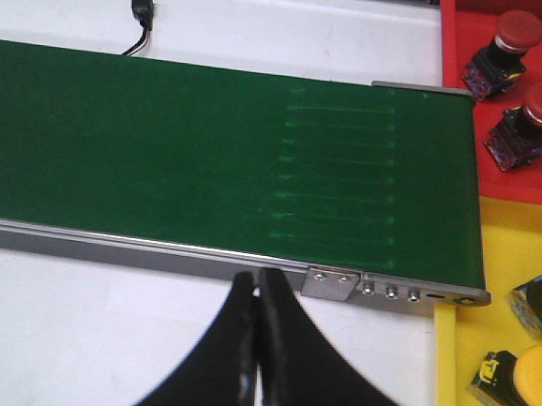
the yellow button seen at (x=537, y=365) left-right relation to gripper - Right
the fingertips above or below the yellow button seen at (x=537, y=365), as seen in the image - Above
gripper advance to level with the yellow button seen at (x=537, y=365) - 0.11m
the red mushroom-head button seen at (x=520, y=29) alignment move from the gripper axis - Right by 0.20m, then up by 0.05m
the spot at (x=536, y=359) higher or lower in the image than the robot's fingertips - Lower
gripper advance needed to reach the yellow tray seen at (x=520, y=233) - 0.24m
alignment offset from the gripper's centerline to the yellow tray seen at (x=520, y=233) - Right by 0.21m, then down by 0.10m
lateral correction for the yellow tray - Right by 0.21m
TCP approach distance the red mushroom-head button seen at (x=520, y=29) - 0.29m
